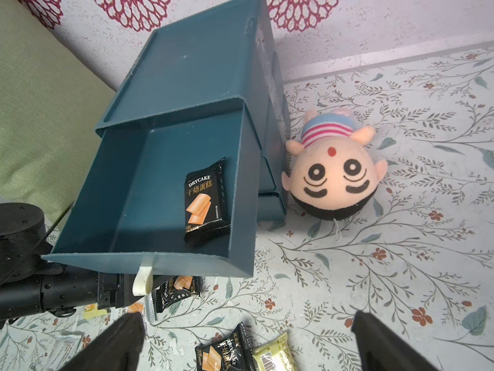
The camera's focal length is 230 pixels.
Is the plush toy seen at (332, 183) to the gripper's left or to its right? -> right
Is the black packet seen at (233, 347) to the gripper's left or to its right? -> left
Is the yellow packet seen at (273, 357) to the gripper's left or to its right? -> right
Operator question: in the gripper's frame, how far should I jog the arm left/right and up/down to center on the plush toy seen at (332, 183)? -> 10.6 centimeters to the right / 2.5 centimeters down
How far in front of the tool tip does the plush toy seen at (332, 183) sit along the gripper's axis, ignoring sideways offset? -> 20.6 centimeters
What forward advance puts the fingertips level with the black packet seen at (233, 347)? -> 12.1 centimeters
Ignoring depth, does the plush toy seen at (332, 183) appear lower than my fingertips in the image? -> no
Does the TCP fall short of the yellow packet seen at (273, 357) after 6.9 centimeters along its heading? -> yes
